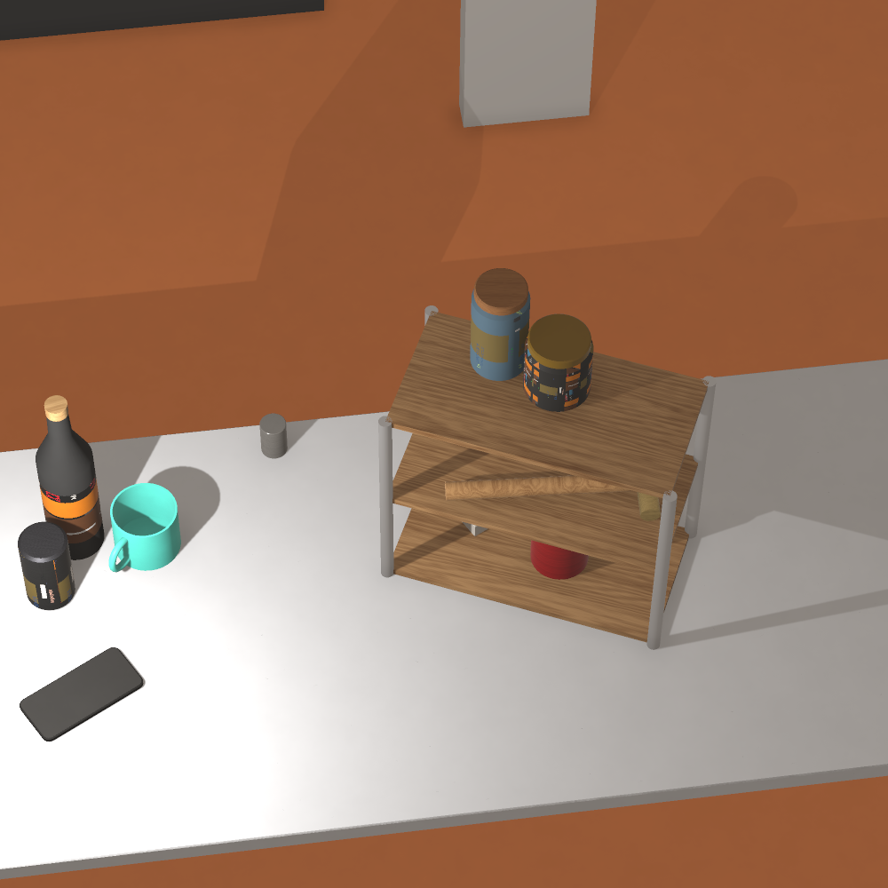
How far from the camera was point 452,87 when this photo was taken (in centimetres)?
589.5

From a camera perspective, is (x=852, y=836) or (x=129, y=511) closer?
(x=129, y=511)

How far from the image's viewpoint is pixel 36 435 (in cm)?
538.8

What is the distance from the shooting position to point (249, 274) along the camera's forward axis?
5.611 m

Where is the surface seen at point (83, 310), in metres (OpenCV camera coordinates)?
(-0.658, -0.244, 5.559)

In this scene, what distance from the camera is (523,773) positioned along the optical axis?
13.033 ft

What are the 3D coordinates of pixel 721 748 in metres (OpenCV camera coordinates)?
(0.364, 0.399, 3.998)

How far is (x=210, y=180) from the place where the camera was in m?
5.748

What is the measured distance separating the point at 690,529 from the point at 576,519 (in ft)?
0.803

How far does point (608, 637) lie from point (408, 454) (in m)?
0.366

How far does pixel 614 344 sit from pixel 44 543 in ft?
5.680

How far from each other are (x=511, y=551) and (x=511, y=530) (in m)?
0.185

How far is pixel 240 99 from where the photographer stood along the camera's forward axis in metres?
5.872

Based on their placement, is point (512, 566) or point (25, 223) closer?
point (512, 566)

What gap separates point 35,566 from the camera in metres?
4.033

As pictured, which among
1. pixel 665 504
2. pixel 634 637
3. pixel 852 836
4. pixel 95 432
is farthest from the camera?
pixel 95 432

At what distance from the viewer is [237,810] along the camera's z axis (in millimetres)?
3937
